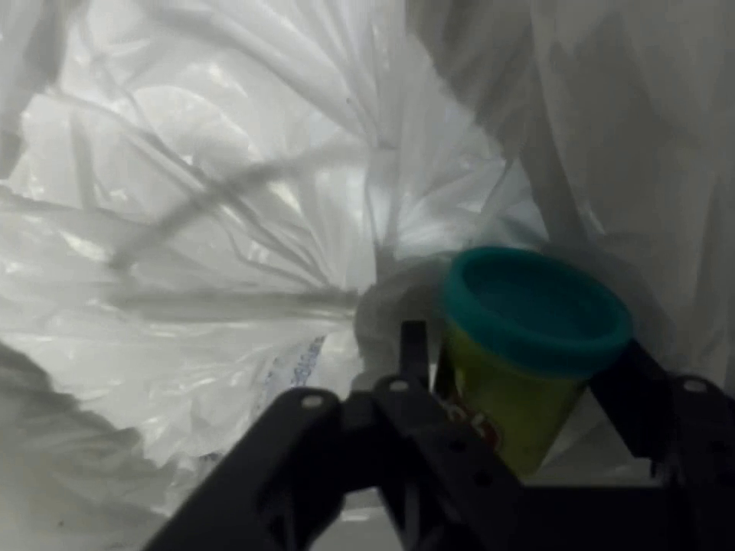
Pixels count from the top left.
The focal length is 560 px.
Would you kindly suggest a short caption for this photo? Gripper around a small tub above crinkled plastic
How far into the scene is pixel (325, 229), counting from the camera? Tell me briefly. It's 165 millimeters away.
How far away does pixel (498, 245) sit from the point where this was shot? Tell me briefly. 163 millimeters.
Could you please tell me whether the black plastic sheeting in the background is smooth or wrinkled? It's wrinkled, but white rather than black.
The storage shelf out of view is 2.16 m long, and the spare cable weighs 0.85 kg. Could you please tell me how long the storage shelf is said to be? The storage shelf is said to be 2.16 m long.
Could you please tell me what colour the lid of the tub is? Teal
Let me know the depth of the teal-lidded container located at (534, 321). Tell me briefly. I'd estimate 147 millimeters.
